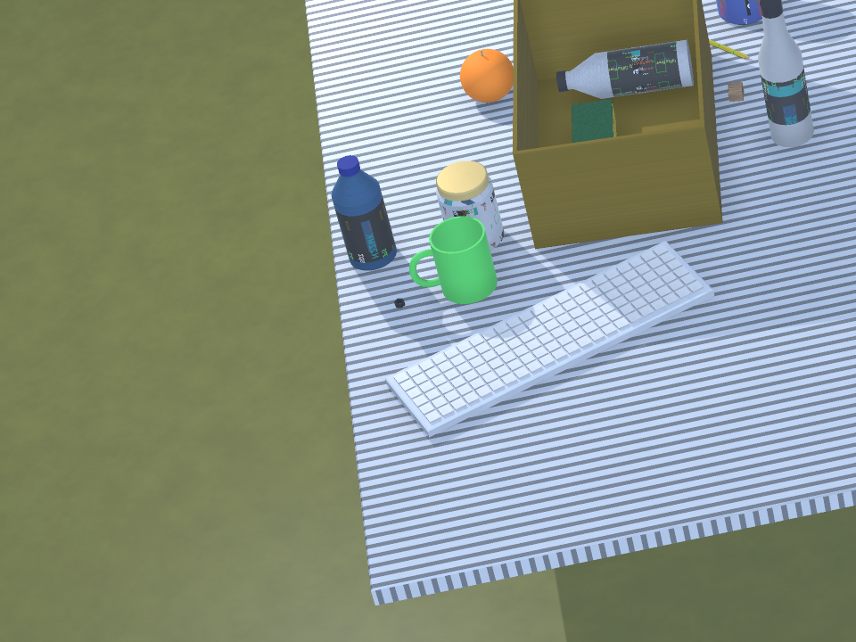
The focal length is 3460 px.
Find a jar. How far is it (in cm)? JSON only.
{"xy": [470, 197], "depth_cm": 470.0}
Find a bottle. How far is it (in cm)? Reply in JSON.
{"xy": [631, 70], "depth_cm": 491.9}
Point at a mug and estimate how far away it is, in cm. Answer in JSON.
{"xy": [459, 260], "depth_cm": 464.7}
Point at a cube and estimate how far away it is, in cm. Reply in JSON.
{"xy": [736, 92], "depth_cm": 489.8}
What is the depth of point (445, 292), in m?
4.706
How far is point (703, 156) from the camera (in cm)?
464.2
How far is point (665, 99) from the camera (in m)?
4.941
